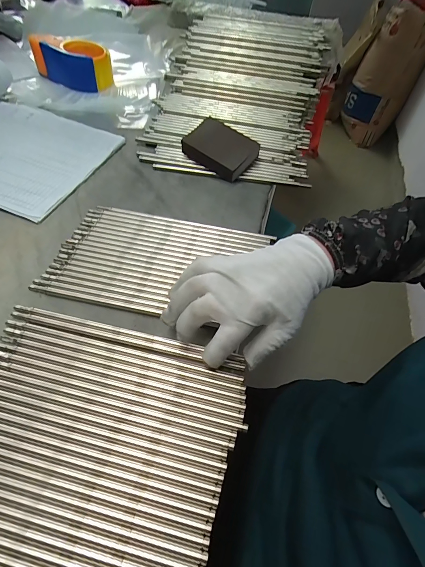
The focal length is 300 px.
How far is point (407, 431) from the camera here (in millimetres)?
189

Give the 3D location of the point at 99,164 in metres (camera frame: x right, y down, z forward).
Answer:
(-0.172, -0.181, 0.460)

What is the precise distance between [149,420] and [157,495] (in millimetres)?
53

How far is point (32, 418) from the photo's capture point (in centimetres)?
25.0

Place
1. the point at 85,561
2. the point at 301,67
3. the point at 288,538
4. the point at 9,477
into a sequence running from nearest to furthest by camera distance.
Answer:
1. the point at 85,561
2. the point at 9,477
3. the point at 288,538
4. the point at 301,67

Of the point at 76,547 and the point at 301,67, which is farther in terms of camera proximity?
the point at 301,67

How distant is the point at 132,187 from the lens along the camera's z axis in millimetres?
436

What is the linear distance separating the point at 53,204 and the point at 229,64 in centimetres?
42.8

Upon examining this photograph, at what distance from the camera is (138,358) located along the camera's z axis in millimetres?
283

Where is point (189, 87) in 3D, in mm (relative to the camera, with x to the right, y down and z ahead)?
(-41, -354, 550)

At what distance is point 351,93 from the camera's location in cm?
210.8

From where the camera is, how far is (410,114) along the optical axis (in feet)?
6.537

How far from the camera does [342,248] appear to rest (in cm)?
27.3

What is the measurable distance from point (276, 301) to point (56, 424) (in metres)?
0.209

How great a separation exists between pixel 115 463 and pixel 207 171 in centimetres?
38.5

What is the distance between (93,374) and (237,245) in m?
0.213

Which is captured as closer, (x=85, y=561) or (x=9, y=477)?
(x=85, y=561)

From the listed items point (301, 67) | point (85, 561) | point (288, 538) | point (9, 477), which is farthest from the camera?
point (301, 67)

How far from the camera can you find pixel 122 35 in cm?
70.9

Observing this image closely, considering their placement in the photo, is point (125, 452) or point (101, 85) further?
point (101, 85)

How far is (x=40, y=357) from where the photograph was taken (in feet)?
0.919

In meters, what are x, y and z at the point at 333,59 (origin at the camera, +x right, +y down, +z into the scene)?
(0.313, -0.578, 0.789)

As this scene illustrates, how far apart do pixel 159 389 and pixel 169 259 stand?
151 millimetres
